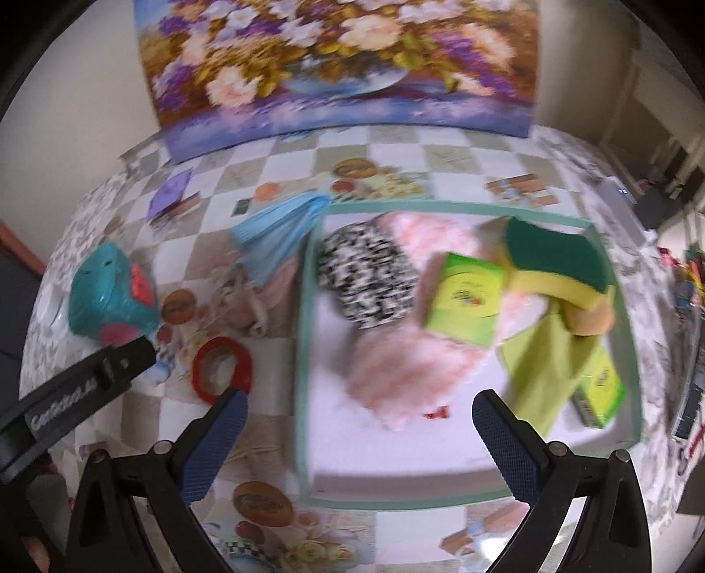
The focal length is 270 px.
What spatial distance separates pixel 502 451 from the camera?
0.075m

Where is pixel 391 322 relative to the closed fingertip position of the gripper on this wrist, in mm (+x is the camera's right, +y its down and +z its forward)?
(23, -28, 56)

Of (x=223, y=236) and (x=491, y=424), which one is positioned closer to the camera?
(x=491, y=424)

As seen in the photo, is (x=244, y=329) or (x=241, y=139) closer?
(x=244, y=329)

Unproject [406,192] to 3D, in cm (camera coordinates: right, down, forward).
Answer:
(5.0, -12.1, 25.7)

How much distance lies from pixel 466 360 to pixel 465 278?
57mm

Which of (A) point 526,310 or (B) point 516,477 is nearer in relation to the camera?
(B) point 516,477

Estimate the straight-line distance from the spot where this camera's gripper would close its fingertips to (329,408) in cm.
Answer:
6.9

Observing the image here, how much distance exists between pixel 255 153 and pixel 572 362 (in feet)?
1.418

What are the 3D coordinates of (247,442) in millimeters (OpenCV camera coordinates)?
(-85, 103, 181)

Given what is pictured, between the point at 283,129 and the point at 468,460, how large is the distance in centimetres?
44.3

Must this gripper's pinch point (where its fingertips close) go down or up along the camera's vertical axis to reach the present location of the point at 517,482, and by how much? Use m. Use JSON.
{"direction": "down", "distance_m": 0.019}

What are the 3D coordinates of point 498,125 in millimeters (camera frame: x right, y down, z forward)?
(207, -271, 289)

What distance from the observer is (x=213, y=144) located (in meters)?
0.323

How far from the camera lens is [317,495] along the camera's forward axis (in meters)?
0.162

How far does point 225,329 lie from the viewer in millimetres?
218

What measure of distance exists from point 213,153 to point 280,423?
0.404 meters

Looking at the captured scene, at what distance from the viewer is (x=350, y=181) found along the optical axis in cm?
27.0

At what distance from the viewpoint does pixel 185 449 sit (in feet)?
0.205

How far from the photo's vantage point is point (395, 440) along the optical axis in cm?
17.3

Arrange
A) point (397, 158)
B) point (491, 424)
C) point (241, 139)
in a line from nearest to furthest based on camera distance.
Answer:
1. point (491, 424)
2. point (397, 158)
3. point (241, 139)

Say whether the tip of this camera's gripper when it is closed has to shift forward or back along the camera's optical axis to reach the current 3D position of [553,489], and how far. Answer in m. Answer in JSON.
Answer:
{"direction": "back", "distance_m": 0.085}

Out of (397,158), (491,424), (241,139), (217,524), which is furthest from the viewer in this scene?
(241,139)

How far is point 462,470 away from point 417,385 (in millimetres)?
81

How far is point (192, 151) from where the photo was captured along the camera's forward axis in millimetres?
327

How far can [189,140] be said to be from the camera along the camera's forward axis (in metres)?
0.311

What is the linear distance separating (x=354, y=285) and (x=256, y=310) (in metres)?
0.079
